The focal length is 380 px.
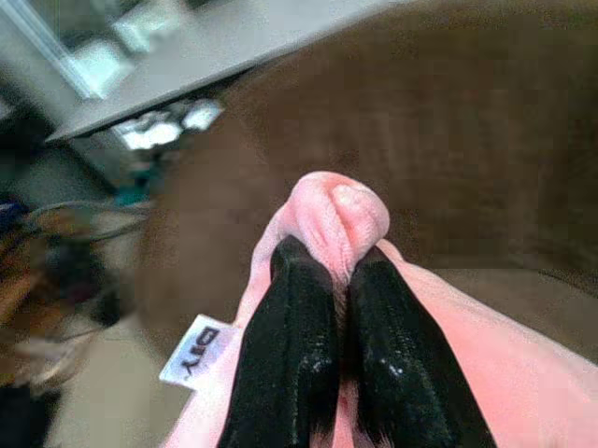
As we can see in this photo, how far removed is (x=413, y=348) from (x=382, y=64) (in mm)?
480

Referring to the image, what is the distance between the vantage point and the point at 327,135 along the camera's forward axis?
51.9 centimetres

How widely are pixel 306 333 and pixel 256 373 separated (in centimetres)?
1.0

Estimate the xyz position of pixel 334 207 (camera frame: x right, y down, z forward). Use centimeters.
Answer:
(0.8, -0.3, 8.9)

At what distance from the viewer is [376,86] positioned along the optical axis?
0.48 m

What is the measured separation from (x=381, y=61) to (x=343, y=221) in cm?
45.3

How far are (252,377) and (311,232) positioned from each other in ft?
0.12

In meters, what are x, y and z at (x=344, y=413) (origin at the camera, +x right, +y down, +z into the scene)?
(0.009, 0.039, 0.077)

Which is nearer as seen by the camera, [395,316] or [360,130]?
[395,316]

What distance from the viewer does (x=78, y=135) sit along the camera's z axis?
86.6cm

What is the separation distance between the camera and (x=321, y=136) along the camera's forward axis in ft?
1.71

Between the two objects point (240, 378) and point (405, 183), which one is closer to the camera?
point (240, 378)

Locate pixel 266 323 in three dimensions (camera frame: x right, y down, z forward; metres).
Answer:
(-0.006, 0.018, 0.068)

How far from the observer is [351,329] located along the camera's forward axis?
2.91 inches

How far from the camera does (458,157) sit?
1.530 feet

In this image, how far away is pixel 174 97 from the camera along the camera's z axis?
767 mm

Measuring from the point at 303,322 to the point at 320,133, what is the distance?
47.7 cm

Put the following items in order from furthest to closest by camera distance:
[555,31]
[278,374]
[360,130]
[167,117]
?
[167,117] → [360,130] → [555,31] → [278,374]

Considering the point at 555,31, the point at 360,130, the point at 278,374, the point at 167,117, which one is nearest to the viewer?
the point at 278,374

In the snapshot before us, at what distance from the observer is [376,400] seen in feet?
0.21

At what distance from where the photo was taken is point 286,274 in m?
0.07

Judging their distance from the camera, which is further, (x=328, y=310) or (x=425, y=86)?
(x=425, y=86)
